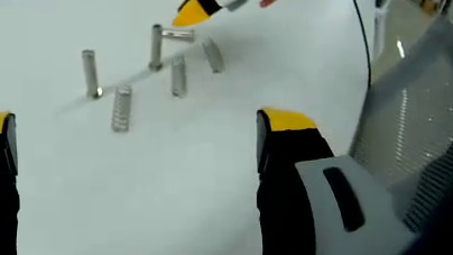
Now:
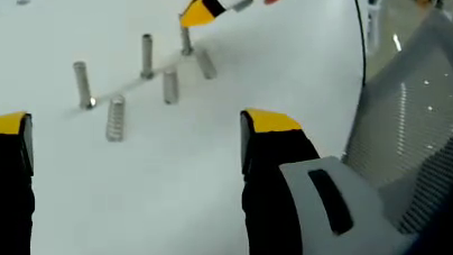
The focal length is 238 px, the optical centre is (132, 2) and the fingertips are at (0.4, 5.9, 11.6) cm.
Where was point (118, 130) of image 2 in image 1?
[124, 121]
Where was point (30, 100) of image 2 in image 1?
[33, 90]
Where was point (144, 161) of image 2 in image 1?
[150, 153]
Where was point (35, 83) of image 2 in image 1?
[40, 72]
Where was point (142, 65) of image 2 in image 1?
[151, 56]
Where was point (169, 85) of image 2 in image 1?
[178, 78]
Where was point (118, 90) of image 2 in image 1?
[125, 80]
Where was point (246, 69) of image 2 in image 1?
[253, 65]
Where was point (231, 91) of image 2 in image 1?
[240, 87]
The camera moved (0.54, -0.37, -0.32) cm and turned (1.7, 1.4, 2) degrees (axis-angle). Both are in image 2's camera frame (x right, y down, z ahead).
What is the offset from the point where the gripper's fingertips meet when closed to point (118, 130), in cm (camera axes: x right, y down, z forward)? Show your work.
In image 1: (124, 121)
Lens distortion: too large to triangulate
Depth ~ 20.8 cm
Right of the camera ~ -1.3 cm
Down from the camera ~ 12.4 cm
Offset = (right, down, depth) - fingertips = (-1.3, 12.4, 20.8) - (0.4, 5.9, 11.6) = (-1.7, 6.5, 9.2) cm
If I closed now, would that point be between the fingertips? no
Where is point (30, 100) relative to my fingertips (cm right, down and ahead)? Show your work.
In image 1: (33, 90)
Lens distortion: too large to triangulate
Depth ~ 24.3 cm
Right of the camera ~ -11.8 cm
Down from the camera ~ 11.4 cm
Offset = (right, down, depth) - fingertips = (-11.8, 11.4, 24.3) - (0.4, 5.9, 11.6) = (-12.2, 5.5, 12.7) cm
If I closed now, would that point be between the fingertips? no
